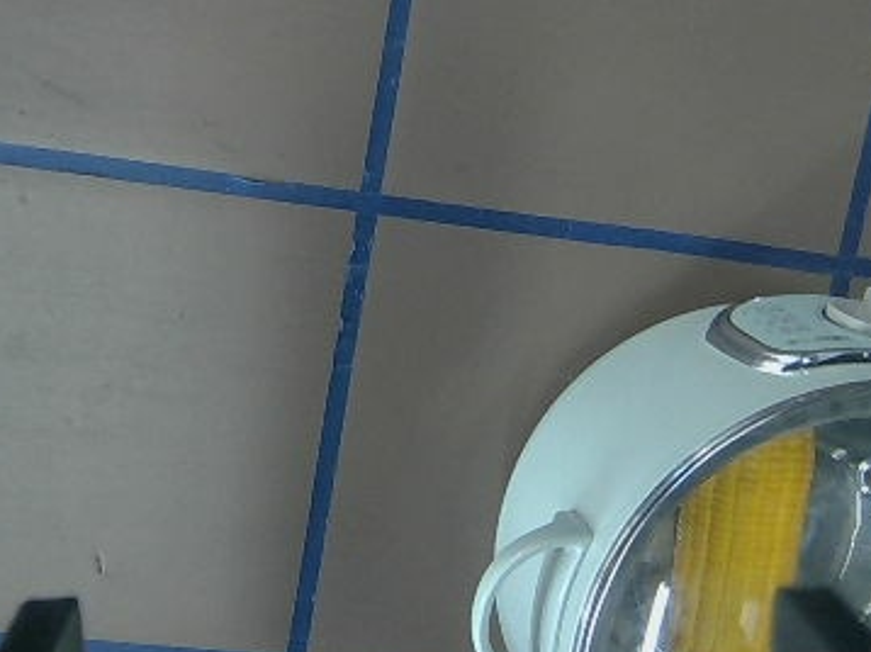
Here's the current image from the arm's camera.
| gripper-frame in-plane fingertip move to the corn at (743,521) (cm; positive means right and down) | [16.1, 10.4] |
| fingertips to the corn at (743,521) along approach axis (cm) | 30.4 |
